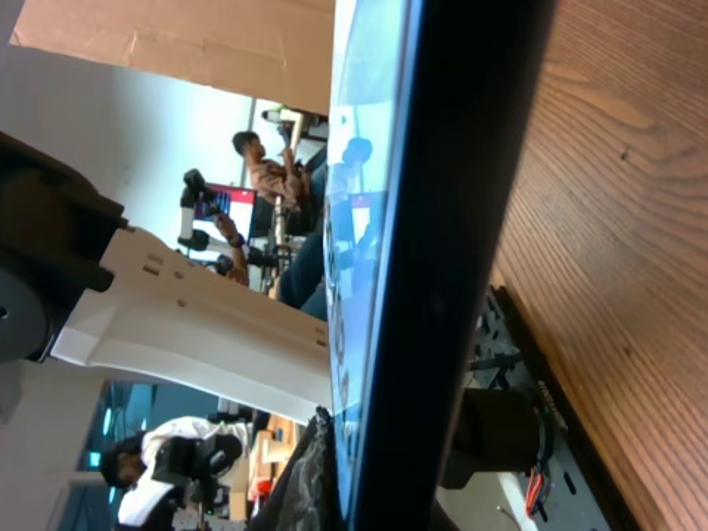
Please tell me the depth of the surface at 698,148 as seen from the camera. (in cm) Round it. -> 30 centimetres
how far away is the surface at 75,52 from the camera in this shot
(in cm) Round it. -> 70 centimetres
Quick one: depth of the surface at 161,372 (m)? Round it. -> 0.25 metres
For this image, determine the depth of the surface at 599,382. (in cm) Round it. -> 35 centimetres
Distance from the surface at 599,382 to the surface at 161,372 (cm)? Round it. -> 30 centimetres
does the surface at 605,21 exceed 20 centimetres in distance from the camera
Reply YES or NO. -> YES
